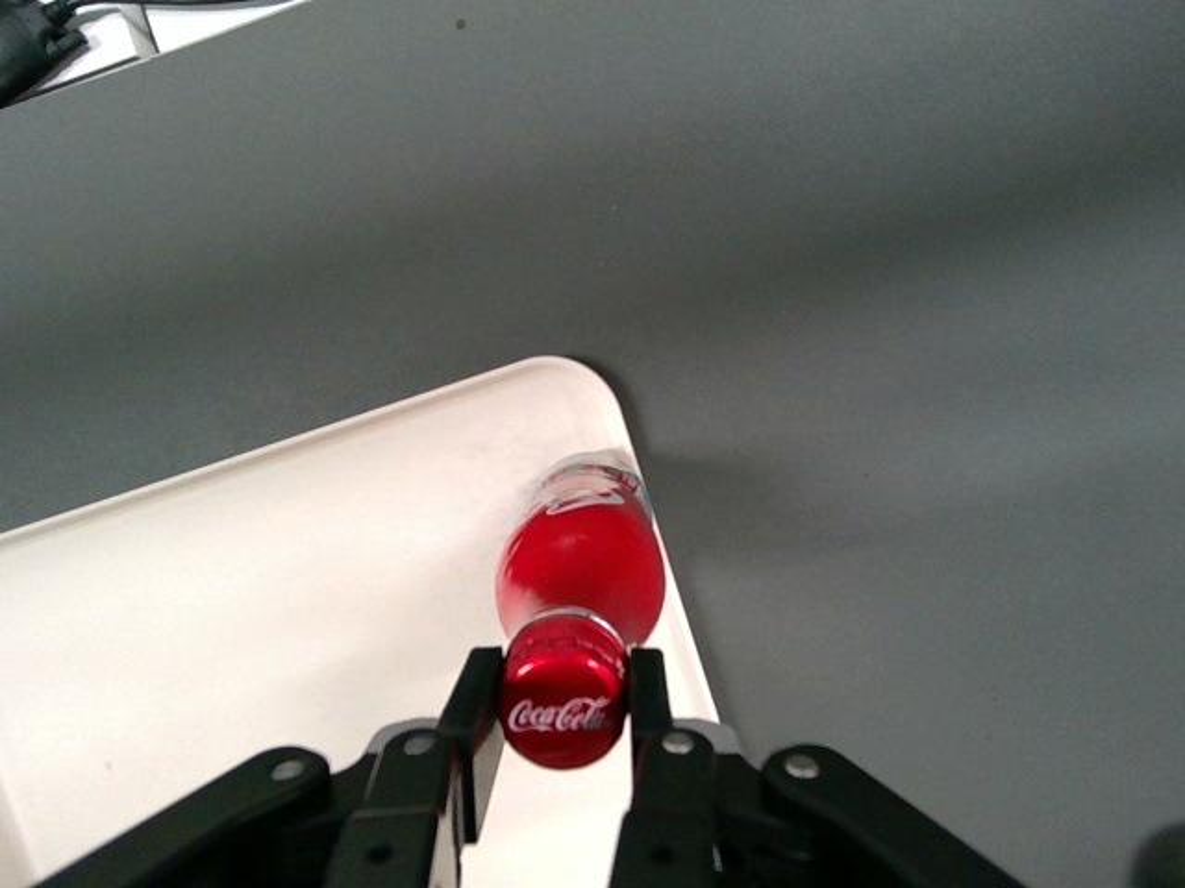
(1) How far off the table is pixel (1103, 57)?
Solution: Approximately 0.000 meters.
